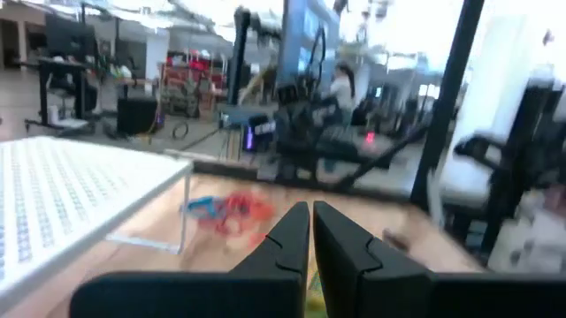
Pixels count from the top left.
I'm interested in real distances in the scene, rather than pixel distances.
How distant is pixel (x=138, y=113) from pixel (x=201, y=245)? ~443.5 cm
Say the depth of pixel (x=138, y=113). ~426.9 cm
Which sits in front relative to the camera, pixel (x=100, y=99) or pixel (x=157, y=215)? pixel (x=157, y=215)
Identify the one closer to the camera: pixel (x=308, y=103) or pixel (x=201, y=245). pixel (x=201, y=245)
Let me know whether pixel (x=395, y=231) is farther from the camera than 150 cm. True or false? false
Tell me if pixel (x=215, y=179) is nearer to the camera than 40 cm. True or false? false
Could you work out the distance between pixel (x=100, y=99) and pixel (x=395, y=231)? ~495.7 cm
